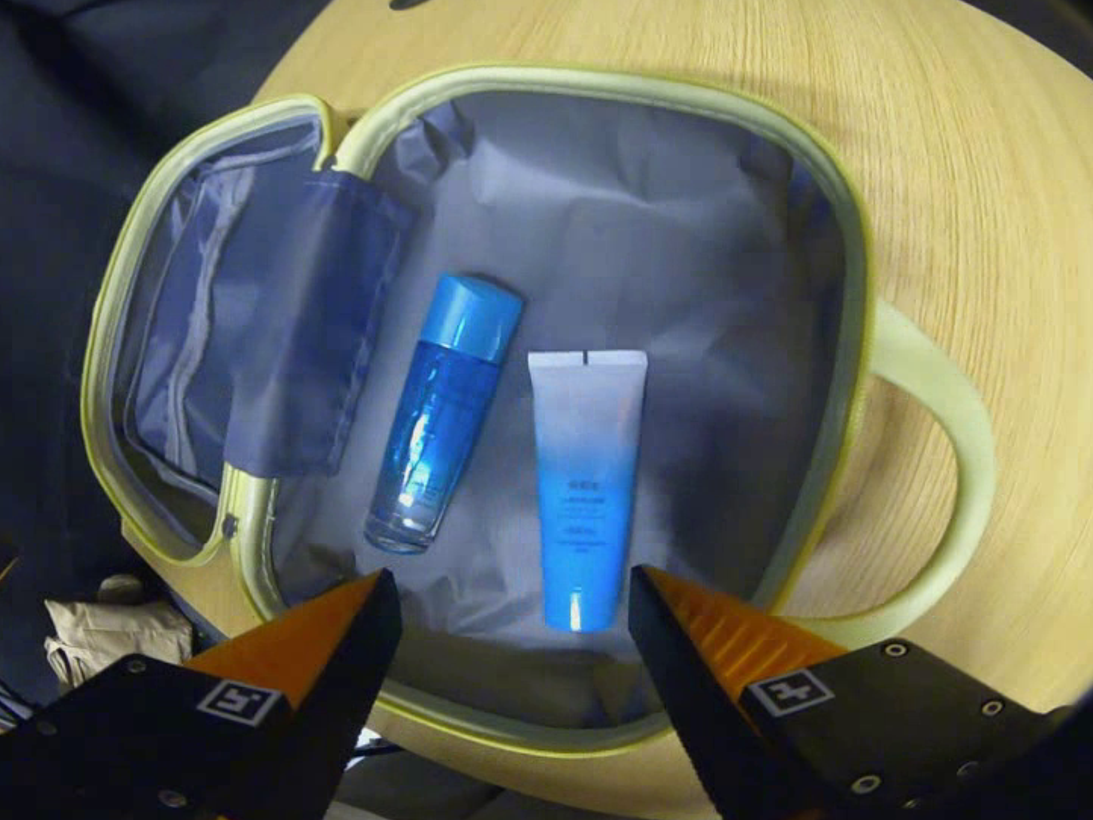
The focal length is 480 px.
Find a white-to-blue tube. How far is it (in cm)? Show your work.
Location: (586, 483)
Edges: (537, 493), (633, 491)
Size in the image = sqrt((633 - 537)^2 + (493 - 491)^2) = 96 px
Actual size ≈ 4.0 cm
Depth = focal length * actual size / size in the image = 480 * 4.0 / 96 = 20.0 cm
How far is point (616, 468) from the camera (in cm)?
18.9
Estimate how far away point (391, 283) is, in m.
0.257
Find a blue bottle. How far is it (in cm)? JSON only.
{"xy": [441, 415], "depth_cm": 21.5}
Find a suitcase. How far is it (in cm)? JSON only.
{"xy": [618, 197], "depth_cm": 21.4}
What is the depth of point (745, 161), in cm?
16.0
